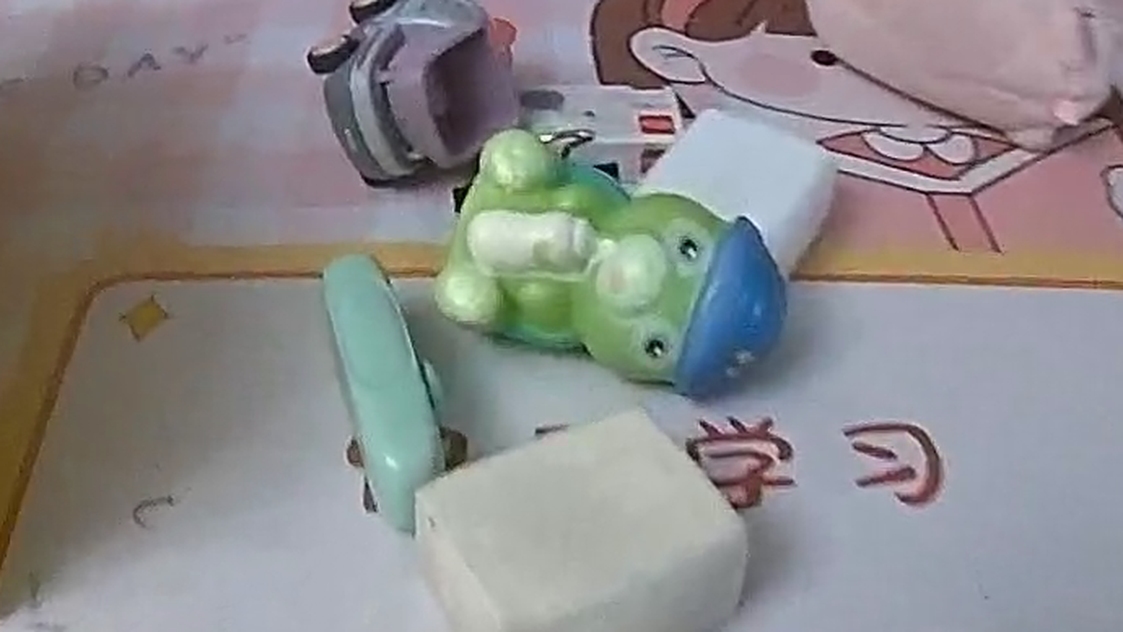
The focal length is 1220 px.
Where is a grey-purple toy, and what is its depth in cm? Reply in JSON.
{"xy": [417, 82], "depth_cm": 31.1}
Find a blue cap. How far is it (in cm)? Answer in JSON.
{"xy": [736, 311], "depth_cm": 26.6}
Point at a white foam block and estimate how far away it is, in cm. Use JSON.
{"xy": [580, 562], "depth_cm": 22.1}
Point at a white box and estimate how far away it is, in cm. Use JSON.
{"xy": [751, 179], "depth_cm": 30.8}
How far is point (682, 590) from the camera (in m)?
0.227
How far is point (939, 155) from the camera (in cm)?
36.1
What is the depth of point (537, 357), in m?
0.298
